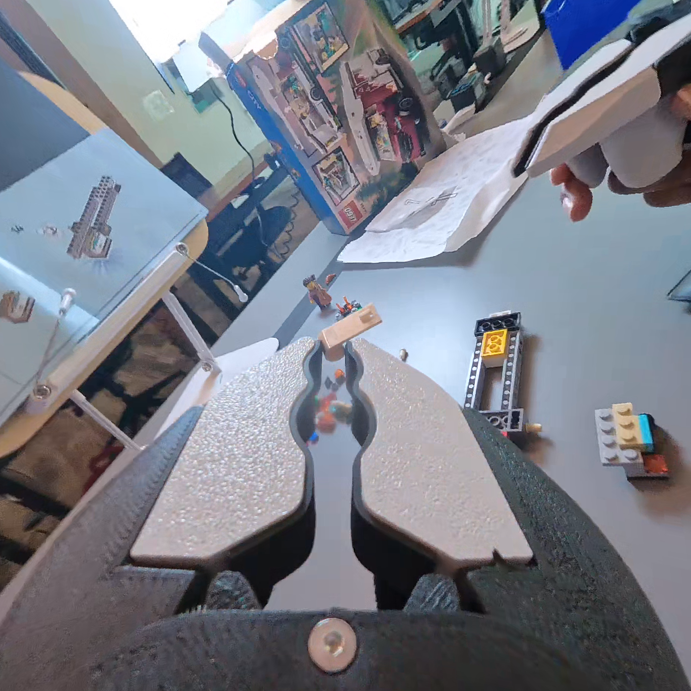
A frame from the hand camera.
How far is the yellow brick at 495,344 to the set box at 338,109? [mm] Write numbers in words.
four hundred fifty-four millimetres
Okay, point 88,431 versus the yellow brick at 495,344: which one's closer to the camera?
the yellow brick at 495,344
What's the camera's distance to the set box at 338,109? [mm] Write numbers in words.
five hundred eighty-three millimetres
How do point 603,277 and point 270,462 compare, which is closer to the camera?
point 270,462
Depth to point 637,34, please. [mm] Write numbers in words.
two hundred twenty-three millimetres
In the actual world, point 637,34 is how far from point 88,431? [mm] Write numbers in words.
three thousand five hundred seventy-nine millimetres
